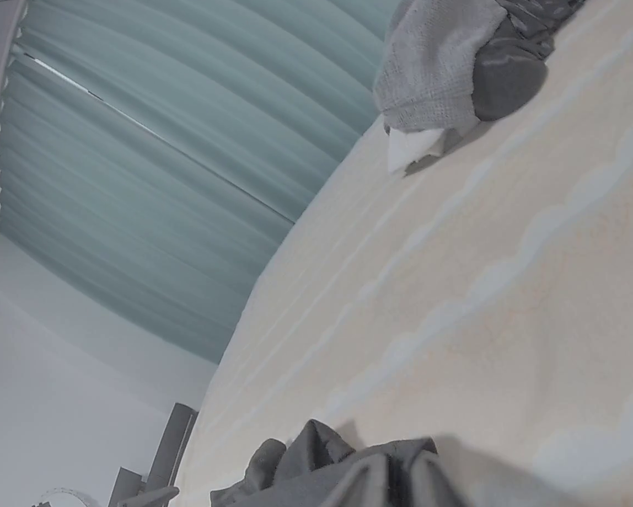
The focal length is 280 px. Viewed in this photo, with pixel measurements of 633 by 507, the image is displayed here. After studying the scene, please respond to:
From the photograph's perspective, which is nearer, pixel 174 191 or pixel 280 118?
pixel 280 118

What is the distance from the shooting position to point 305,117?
1.374 m

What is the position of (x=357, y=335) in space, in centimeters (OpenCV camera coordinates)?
(2.6, 5.3, 18.0)

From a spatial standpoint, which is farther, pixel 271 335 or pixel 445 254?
pixel 271 335

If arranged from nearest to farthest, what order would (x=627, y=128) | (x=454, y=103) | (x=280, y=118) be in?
1. (x=627, y=128)
2. (x=454, y=103)
3. (x=280, y=118)

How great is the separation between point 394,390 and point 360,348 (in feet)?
0.168

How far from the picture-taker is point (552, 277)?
7.5cm

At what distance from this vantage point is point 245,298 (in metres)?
1.984

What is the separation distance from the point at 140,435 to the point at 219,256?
58.20 inches

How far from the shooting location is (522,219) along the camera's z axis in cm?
10.3

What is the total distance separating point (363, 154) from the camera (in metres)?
0.701

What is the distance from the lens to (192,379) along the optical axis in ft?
7.471

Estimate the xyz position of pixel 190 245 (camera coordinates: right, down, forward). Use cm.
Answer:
(-80.1, -6.9, 182.8)

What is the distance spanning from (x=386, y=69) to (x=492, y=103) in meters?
0.084

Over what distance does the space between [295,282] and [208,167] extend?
1.321 m

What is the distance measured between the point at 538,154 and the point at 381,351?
0.440 feet

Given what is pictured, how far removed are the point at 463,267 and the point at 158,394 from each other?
2.589 meters

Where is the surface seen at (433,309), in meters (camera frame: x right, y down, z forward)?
(0.055, 0.025, 0.125)

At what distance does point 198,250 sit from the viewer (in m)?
1.842

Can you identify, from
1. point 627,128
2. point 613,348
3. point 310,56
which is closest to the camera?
point 613,348

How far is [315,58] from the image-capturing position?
1.233 metres

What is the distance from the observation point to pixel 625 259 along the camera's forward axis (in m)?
0.053

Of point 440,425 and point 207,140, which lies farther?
point 207,140
